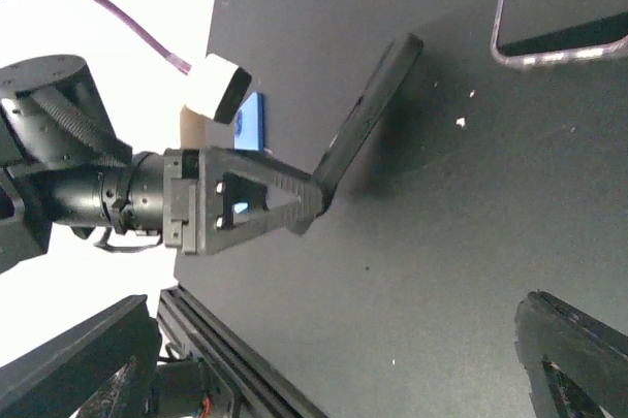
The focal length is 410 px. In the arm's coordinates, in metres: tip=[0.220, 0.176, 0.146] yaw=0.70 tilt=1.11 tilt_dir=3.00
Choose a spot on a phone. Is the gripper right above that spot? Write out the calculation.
Phone: at (578, 1)
Where the gripper would land: (597, 301)
Offset right in the picture ≈ 0.018 m, after correcting for the viewing angle (in raw pixels, the point is left of the landing spot)
Offset up in the picture ≈ 0.139 m
Picture right, in the arm's axes = (cos(yaw), sin(yaw)) = (cos(0.70), sin(0.70)) = (0.765, 0.644)
Picture up, in the arm's axes = (-sin(yaw), cos(yaw)) = (-0.644, 0.765)
Move = offset right × picture right + offset up × picture up = 0.018 × (0.765, 0.644) + 0.139 × (-0.644, 0.765) = (-0.076, 0.118) m
New position = tip + move = (0.220, 0.176) + (-0.076, 0.118) = (0.144, 0.294) m
Distance to move = √((-0.076)² + 0.118²) = 0.140 m
Lined up (within 0.02 m)? 0.140 ≥ 0.02, so no
